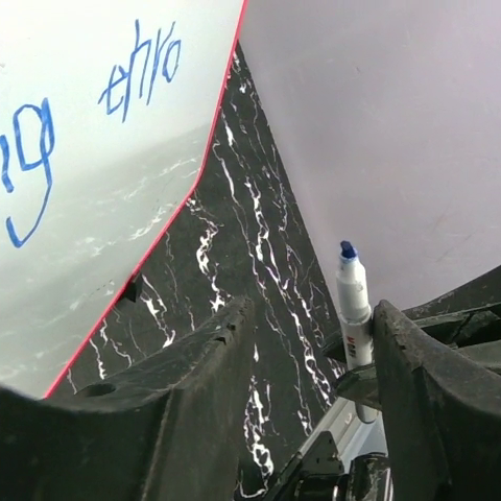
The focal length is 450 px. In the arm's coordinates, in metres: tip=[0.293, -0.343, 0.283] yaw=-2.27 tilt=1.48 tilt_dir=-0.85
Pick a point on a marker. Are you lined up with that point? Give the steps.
Marker: at (355, 312)
Where the gripper would land if lowered vertically: (16, 379)
Gap right in the picture ≈ -0.006 m, ignoring height (the point only appears right of the landing spot because of the viewpoint)
Gap up in the picture ≈ -0.007 m, ignoring height (the point only appears above the landing spot because of the viewpoint)
Picture right, in the arm's axes = (cos(yaw), sin(yaw)) = (cos(-2.27), sin(-2.27)) = (-0.644, -0.765)
Picture up, in the arm's axes = (-sin(yaw), cos(yaw)) = (0.765, -0.644)
Move = gap right × picture right + gap up × picture up = -0.006 × (-0.644, -0.765) + (-0.007) × (0.765, -0.644) = (-0.001, 0.009) m
New position = tip + move = (0.293, -0.343) + (-0.001, 0.009) = (0.292, -0.334) m
Distance to move = √((-0.001)² + 0.009²) = 0.009 m
Lined up (within 0.02 m)? 0.009 < 0.02, so yes
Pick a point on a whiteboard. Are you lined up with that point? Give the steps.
Whiteboard: at (51, 94)
Where the gripper would land if lowered vertically: (16, 379)
Gap right in the picture ≈ -0.074 m, ignoring height (the point only appears right of the landing spot because of the viewpoint)
Gap up in the picture ≈ 0.070 m
Picture right, in the arm's axes = (cos(yaw), sin(yaw)) = (cos(-2.27), sin(-2.27)) = (-0.644, -0.765)
Picture up, in the arm's axes = (-sin(yaw), cos(yaw)) = (0.765, -0.644)
Move = gap right × picture right + gap up × picture up = -0.074 × (-0.644, -0.765) + 0.070 × (0.765, -0.644) = (0.101, 0.012) m
New position = tip + move = (0.293, -0.343) + (0.101, 0.012) = (0.394, -0.331) m
Distance to move = √(0.101² + 0.012²) = 0.102 m
Lined up (within 0.02 m)? 0.102 ≥ 0.02, so no
